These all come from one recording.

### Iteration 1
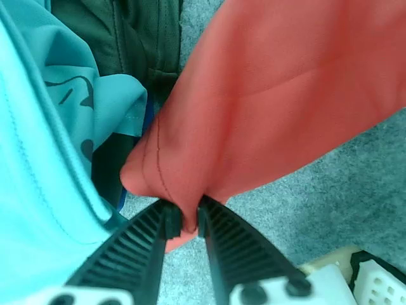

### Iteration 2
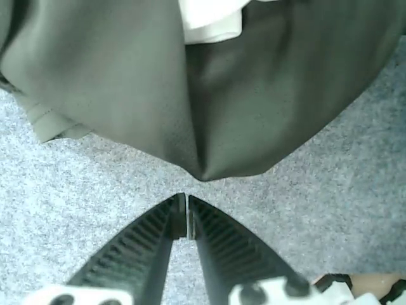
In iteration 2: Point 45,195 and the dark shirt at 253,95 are 17.7 cm apart.
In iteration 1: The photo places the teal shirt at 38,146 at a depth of 9.8 cm.
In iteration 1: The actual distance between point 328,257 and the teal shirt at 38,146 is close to 20.9 cm.
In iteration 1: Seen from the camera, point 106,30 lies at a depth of 16.3 cm.
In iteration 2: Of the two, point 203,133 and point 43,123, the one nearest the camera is point 203,133.
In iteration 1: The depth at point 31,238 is 10.5 cm.
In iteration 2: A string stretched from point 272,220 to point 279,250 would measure 2.6 cm.
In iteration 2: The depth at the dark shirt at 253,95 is 11.7 cm.
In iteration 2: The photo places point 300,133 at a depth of 12.2 cm.
